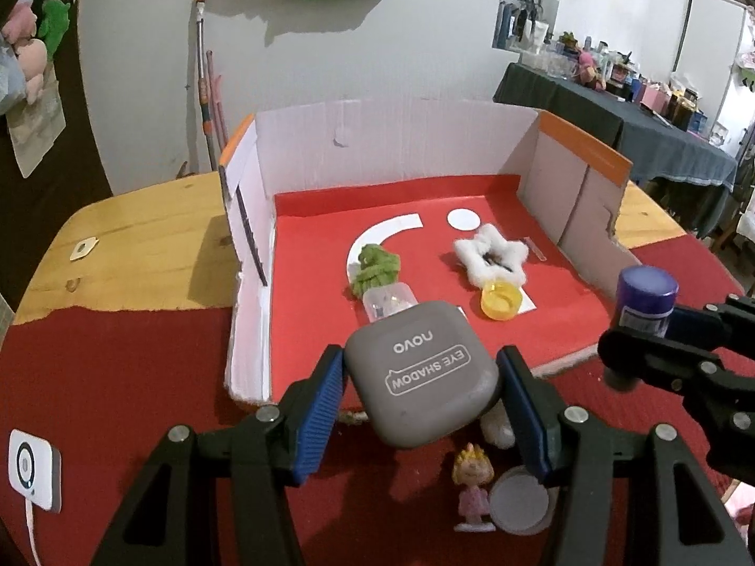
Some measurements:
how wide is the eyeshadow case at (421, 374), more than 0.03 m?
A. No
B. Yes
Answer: B.
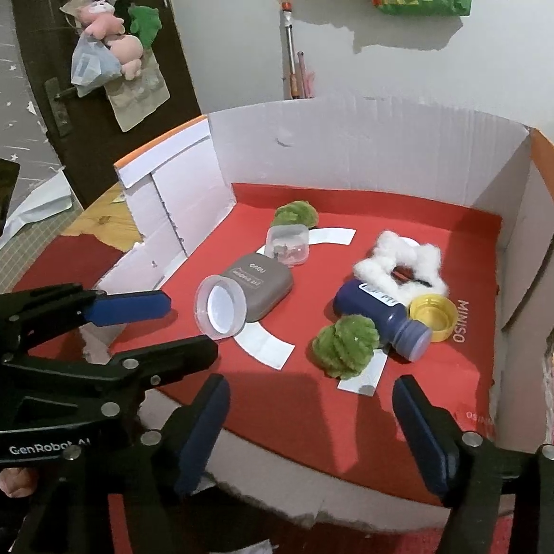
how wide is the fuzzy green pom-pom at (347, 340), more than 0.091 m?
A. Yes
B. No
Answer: B.
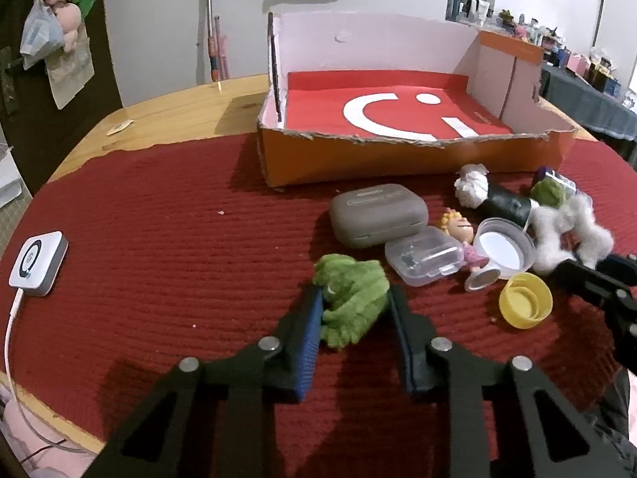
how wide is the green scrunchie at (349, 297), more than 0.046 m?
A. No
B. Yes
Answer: A.
